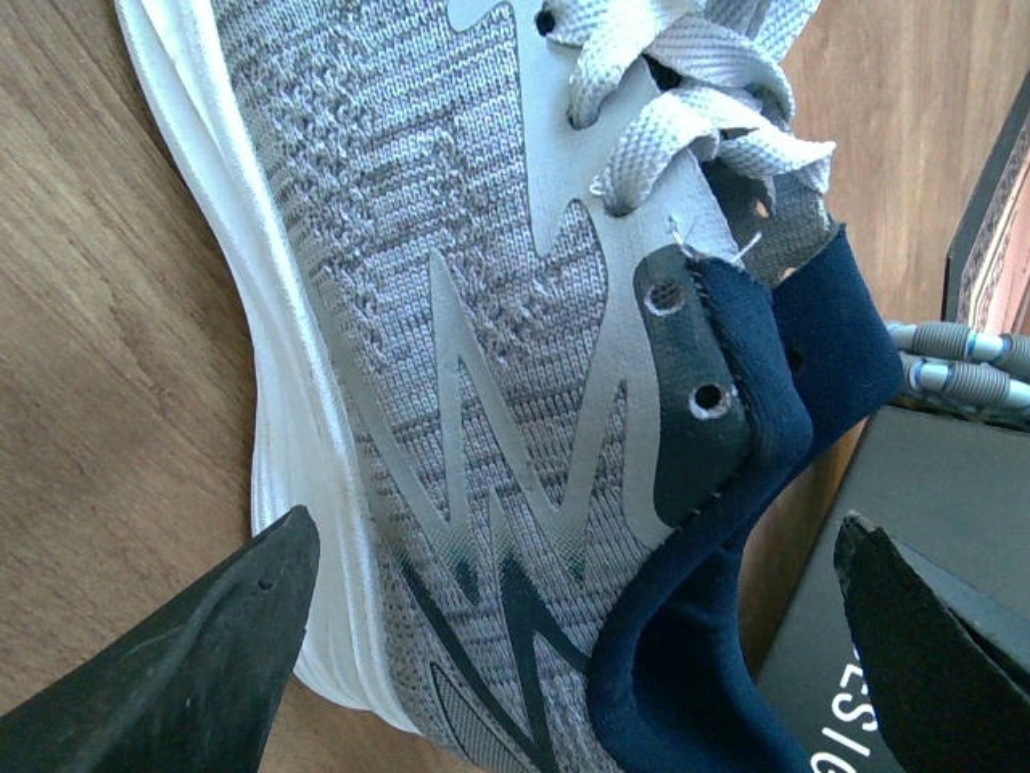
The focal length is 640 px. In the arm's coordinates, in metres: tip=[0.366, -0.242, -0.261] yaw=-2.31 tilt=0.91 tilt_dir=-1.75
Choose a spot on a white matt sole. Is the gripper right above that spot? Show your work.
White matt sole: pixel (276, 356)
Going straight down, the gripper lands at: (570, 529)
Gap right in the picture ≈ -0.014 m
Gap up in the picture ≈ 0.025 m
Picture right, in the arm's axes = (cos(yaw), sin(yaw)) = (cos(-2.31), sin(-2.31)) = (-0.674, -0.739)
Picture up, in the arm's axes = (-sin(yaw), cos(yaw)) = (0.739, -0.674)
Move = gap right × picture right + gap up × picture up = -0.014 × (-0.674, -0.739) + 0.025 × (0.739, -0.674) = (0.028, -0.007) m
New position = tip + move = (0.366, -0.242) + (0.028, -0.007) = (0.394, -0.249) m
Distance to move = √(0.028² + (-0.007)²) = 0.029 m
Lined up (within 0.02 m)? 0.029 ≥ 0.02, so no
